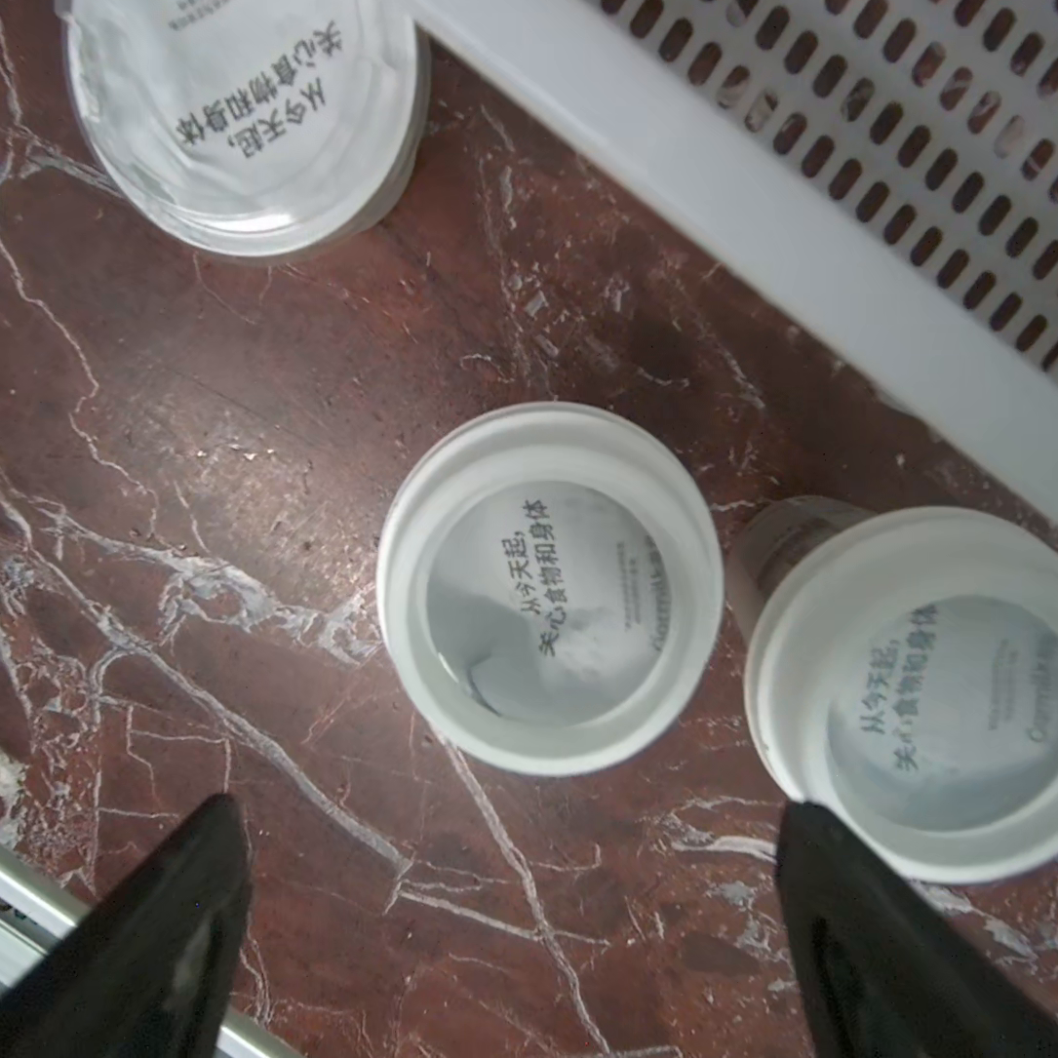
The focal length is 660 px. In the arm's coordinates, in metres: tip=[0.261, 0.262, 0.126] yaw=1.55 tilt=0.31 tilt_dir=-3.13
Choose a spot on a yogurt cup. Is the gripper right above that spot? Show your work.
Yogurt cup: at (942, 685)
Where the gripper would land: (513, 707)
Gap right in the image ≈ 0.091 m
Gap up in the image ≈ 0.001 m
Image right, in the arm's axes = (cos(yaw), sin(yaw)) = (cos(1.55), sin(1.55)) = (0.021, 1.000)
Image up, in the arm's axes = (-sin(yaw), cos(yaw)) = (-1.000, 0.021)
Move = gap right * image right + gap up * image up = 0.091 * (0.021, 1.000) + 0.001 * (-1.000, 0.021) = (0.001, 0.091) m
New position = tip + move = (0.261, 0.262) + (0.001, 0.091) = (0.262, 0.353) m
Distance to move = sqrt(0.001^2 + 0.091^2) = 0.091 m
Lined up (within 0.02 m)? 0.091 >= 0.02, so no
